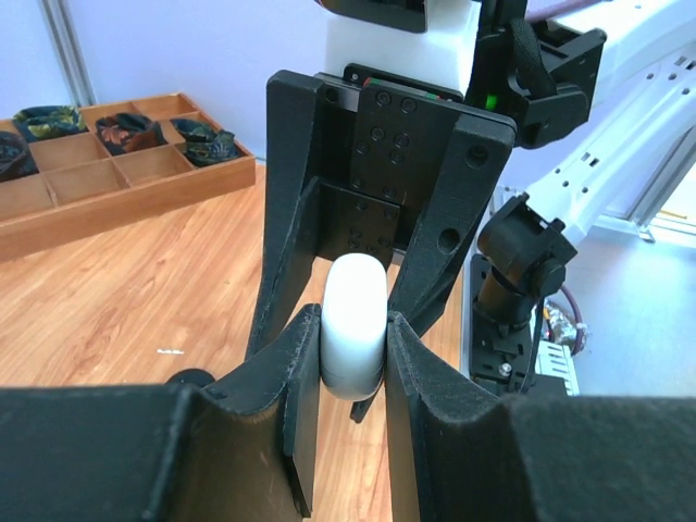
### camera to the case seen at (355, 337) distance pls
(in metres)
0.121

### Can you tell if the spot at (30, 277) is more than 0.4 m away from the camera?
yes

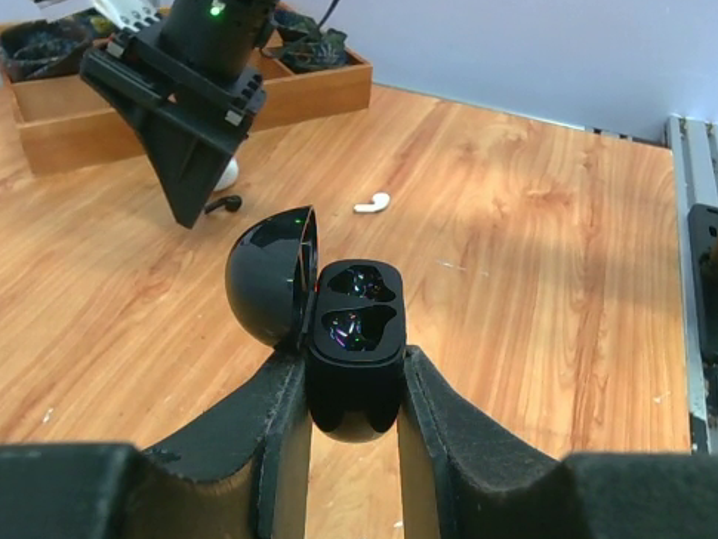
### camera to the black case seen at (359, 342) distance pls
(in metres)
0.119

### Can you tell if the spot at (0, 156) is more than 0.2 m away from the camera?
yes

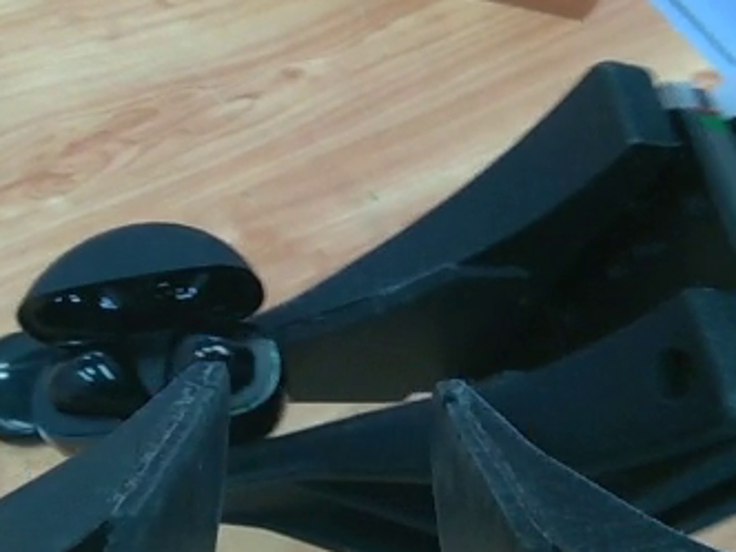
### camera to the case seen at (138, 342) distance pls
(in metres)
0.161

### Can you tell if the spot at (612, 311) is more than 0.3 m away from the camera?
no

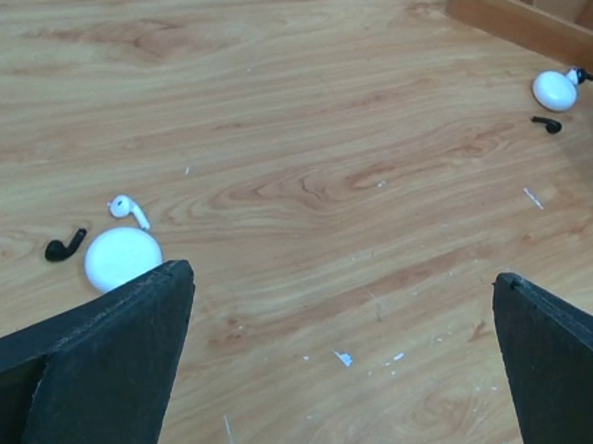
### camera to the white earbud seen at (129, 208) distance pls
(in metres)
0.393

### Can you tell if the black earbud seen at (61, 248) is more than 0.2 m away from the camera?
yes

